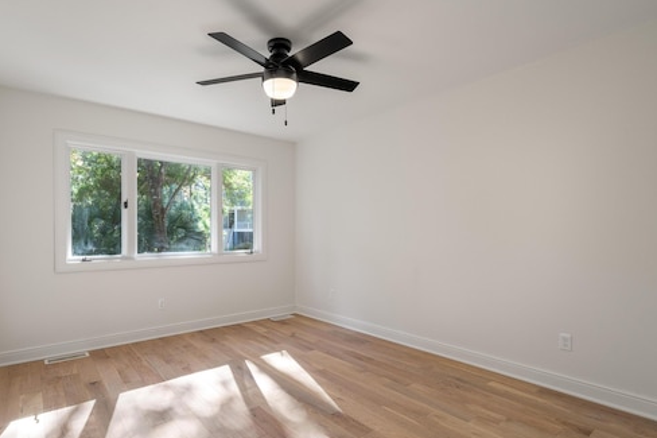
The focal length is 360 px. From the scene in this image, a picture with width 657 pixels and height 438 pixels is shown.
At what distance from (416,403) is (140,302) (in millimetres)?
2909

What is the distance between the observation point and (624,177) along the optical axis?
2.62m

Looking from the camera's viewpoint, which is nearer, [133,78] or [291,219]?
[133,78]

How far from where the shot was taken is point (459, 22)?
2.42 m

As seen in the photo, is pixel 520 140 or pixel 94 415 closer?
pixel 94 415

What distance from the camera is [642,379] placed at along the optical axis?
250 cm

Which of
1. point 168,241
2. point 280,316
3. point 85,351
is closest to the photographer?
point 85,351

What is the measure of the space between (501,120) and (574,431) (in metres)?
2.29

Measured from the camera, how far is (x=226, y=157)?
4.48 meters

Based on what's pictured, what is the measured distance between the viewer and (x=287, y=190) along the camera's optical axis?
5.14 meters

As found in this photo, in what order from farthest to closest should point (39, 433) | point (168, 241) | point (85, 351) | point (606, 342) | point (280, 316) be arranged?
point (280, 316) > point (168, 241) > point (85, 351) > point (606, 342) > point (39, 433)

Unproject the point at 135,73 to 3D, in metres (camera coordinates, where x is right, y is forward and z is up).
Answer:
(-1.58, 2.89, 1.17)

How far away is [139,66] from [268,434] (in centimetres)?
279

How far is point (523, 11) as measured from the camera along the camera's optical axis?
2336 millimetres

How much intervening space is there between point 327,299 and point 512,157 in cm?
267

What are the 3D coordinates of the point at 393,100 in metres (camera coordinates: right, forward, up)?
(0.62, 3.75, 1.16)

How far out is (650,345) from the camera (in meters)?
2.48

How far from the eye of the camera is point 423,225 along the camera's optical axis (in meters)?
3.71

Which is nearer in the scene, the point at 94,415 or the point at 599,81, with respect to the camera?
the point at 94,415

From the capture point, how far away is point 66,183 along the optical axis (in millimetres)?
3305

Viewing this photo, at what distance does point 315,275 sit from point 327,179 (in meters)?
1.28

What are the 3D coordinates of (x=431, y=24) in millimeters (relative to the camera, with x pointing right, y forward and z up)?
(632, 2430, 1212)

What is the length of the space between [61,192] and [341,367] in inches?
121
